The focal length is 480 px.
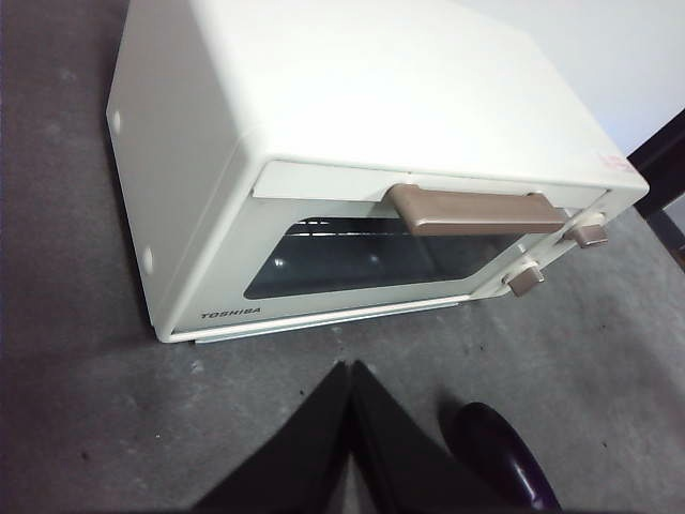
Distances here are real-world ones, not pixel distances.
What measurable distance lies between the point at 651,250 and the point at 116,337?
91.8cm

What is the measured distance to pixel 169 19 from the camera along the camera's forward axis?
26.4 cm

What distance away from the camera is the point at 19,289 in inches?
12.42

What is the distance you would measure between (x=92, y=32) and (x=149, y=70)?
0.262 meters

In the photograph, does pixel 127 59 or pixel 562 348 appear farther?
pixel 562 348

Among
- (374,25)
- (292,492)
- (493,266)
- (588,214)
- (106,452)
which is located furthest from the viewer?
(493,266)

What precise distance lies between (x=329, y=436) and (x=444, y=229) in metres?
0.179

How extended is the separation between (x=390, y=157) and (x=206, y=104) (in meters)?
0.089

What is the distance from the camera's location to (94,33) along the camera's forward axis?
49.2 cm

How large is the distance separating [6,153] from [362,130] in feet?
0.970

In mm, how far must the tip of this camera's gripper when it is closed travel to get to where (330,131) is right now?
132

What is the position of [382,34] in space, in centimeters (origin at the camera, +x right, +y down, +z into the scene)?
(2.1, -14.3, 31.3)

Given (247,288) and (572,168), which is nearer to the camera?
(247,288)

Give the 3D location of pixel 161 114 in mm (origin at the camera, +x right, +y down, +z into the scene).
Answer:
(-109, -83, 282)

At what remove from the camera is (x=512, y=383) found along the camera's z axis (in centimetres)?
50.1

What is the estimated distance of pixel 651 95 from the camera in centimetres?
79.1

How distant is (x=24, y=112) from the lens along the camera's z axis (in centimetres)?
39.5

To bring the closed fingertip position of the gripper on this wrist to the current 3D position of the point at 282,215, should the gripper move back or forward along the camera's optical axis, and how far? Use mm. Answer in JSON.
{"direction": "forward", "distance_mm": 115}

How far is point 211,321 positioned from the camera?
0.319 meters

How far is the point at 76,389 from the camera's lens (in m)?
0.299

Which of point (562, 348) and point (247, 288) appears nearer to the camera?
point (247, 288)

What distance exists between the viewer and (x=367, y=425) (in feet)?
0.285

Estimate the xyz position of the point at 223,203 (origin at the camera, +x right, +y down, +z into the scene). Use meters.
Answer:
(-0.058, -0.024, 0.220)

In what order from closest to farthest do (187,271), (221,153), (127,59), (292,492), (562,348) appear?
(292,492) → (221,153) → (187,271) → (127,59) → (562,348)

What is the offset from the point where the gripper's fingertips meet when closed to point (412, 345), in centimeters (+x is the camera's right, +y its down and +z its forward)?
(5.8, 5.4, 34.0)

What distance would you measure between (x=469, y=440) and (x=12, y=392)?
0.317m

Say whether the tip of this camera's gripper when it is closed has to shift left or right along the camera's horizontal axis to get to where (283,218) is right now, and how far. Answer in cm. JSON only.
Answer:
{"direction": "left", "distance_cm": 3.5}
